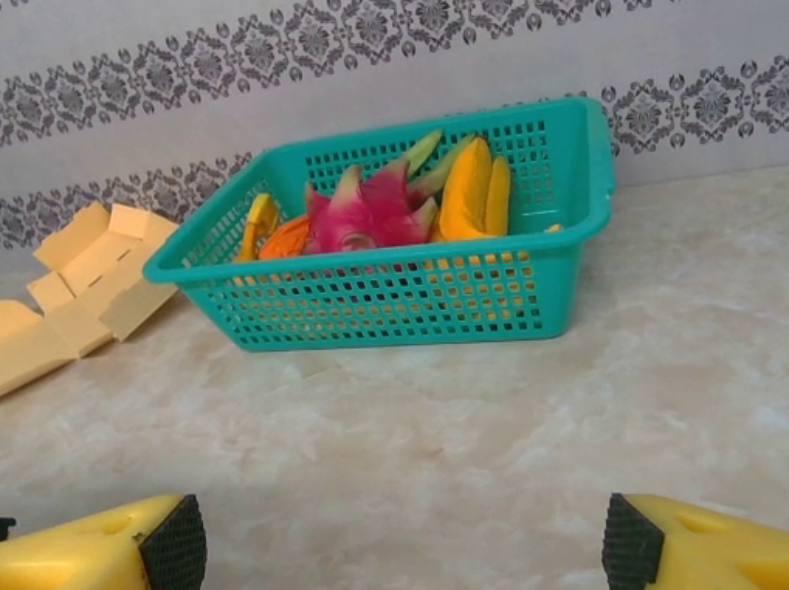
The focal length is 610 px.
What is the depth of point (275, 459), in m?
0.414
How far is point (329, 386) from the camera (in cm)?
46.6
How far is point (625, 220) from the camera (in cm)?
56.2
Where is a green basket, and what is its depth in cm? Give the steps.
Location: (485, 288)
Edge pixels: (150, 280), (610, 209)
Span in the image = sqrt((610 - 150)^2 + (280 - 209)^2) = 465 px
Physical span ≈ 32.9 cm
Depth = focal length * physical span / span in the image = 610 * 32.9 / 465 = 43.2 cm
